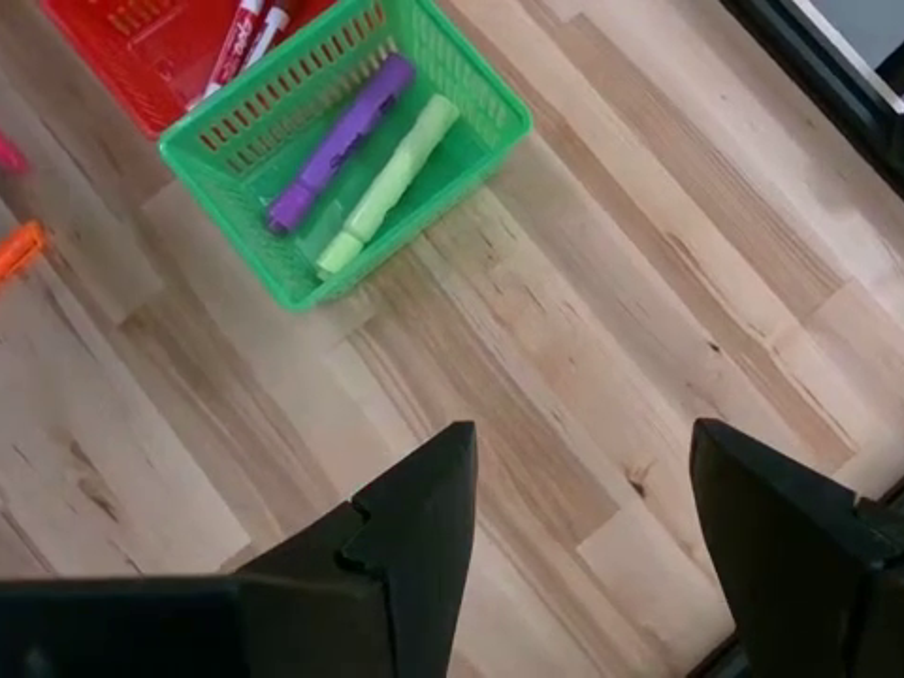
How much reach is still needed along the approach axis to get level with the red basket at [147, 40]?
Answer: About 29.8 cm along the axis.
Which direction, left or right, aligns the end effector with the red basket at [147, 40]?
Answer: It's left for the red basket at [147, 40].
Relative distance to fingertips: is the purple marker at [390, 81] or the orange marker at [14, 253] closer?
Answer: My pick is the purple marker.
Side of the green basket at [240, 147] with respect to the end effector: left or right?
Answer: Easy: left.
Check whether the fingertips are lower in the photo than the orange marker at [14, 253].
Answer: Yes.
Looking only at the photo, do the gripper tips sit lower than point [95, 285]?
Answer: Yes.
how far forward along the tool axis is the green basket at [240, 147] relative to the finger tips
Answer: The green basket at [240, 147]: 24.4 cm.
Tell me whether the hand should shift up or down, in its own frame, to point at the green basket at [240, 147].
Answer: Shift up.
